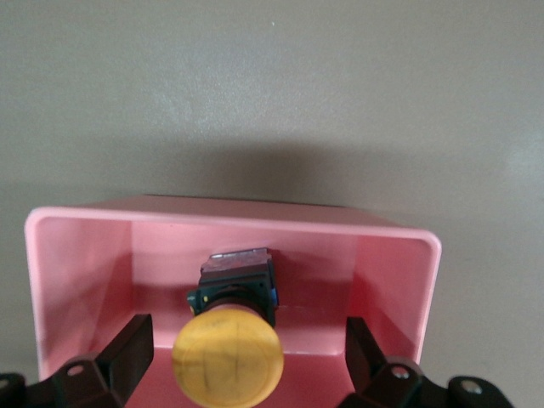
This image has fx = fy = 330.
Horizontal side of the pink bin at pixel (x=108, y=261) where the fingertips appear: right
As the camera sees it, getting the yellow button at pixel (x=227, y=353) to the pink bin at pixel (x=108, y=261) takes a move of 64 millimeters to the left, 22 millimeters up and 49 millimeters forward.
